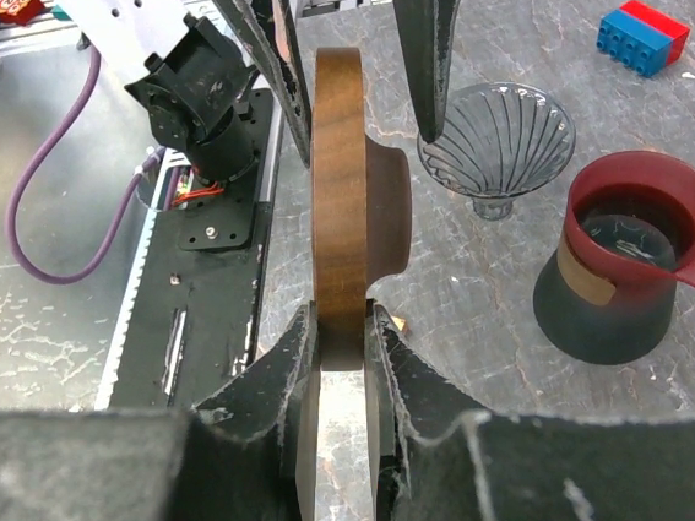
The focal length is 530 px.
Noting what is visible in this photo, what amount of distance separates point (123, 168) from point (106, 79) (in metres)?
0.166

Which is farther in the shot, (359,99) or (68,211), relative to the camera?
(68,211)

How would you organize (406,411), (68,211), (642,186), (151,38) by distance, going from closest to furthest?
(406,411)
(642,186)
(151,38)
(68,211)

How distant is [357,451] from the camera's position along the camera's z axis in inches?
14.66

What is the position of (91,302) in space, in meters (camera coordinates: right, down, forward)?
(-0.236, 0.038, 0.487)

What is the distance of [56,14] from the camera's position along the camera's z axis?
74.9 centimetres

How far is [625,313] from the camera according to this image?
0.307 meters

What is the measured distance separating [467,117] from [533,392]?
21.1 cm

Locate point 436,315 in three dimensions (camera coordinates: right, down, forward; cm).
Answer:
(6.9, 4.2, 41.0)

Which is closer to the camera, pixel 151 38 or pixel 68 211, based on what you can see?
pixel 151 38

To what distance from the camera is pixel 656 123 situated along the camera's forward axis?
0.451m

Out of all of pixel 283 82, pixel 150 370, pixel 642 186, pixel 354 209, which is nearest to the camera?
pixel 354 209

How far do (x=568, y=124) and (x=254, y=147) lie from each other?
0.291 meters

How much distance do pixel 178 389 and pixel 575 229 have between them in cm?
31.8

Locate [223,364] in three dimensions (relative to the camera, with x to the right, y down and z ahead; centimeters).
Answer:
(-9.9, 8.4, 42.7)

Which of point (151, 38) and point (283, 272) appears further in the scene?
point (283, 272)

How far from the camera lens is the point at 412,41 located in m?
0.167

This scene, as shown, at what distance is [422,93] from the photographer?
17.4cm

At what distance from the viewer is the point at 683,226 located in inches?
11.65

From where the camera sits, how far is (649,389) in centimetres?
35.0

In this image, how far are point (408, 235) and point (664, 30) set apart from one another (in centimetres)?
43.7

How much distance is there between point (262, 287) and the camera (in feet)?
1.509

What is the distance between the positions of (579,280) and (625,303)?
0.028 m
